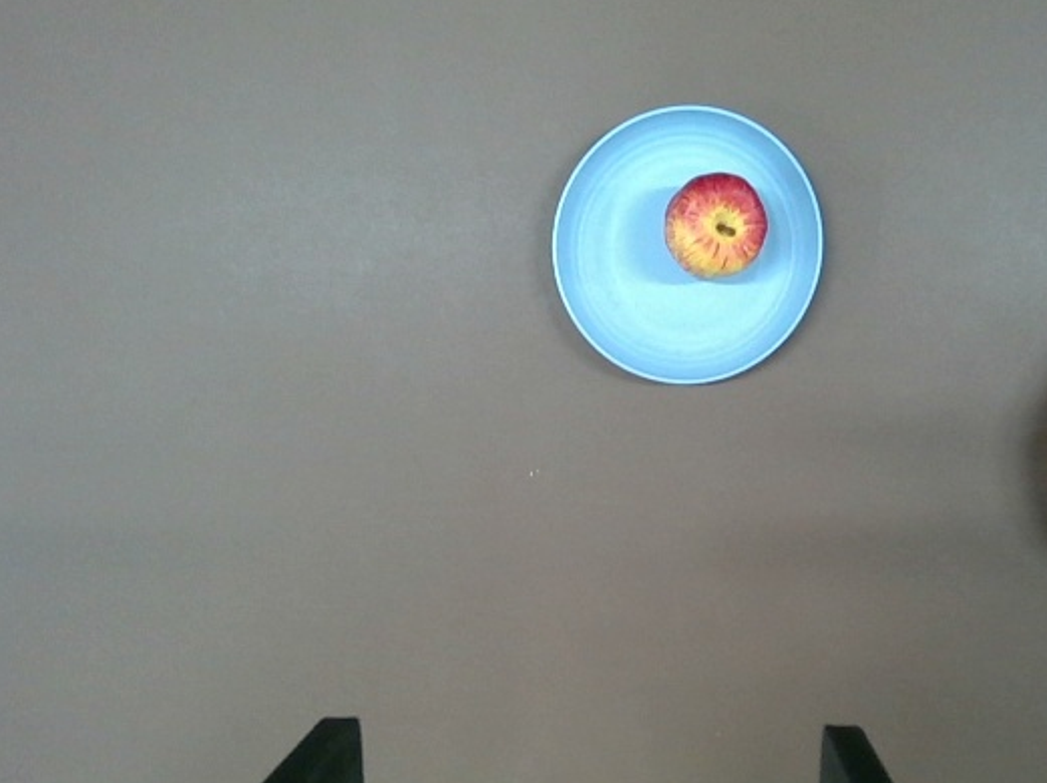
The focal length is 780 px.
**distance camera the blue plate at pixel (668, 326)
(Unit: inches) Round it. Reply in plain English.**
The blue plate at pixel (668, 326) appears at a camera distance of 24 inches.

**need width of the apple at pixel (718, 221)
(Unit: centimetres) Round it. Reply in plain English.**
A grasp on the apple at pixel (718, 221) requires a jaw opening of about 7 centimetres.

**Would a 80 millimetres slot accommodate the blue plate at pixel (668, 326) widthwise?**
No.

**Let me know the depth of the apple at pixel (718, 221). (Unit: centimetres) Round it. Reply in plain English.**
The apple at pixel (718, 221) lies at roughly 53 centimetres from the camera.

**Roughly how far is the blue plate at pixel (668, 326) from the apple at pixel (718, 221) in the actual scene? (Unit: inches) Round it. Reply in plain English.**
Taking depth into account, the blue plate at pixel (668, 326) and the apple at pixel (718, 221) are 4 inches apart.

